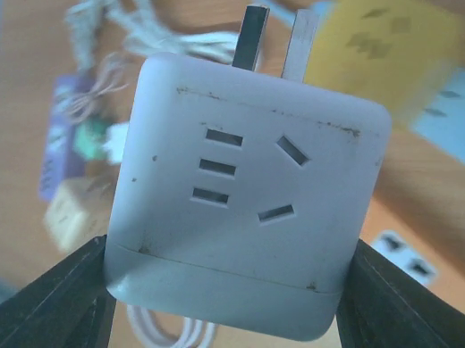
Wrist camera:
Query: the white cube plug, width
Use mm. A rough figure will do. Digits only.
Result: 53
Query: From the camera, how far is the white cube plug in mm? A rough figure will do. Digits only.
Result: 73
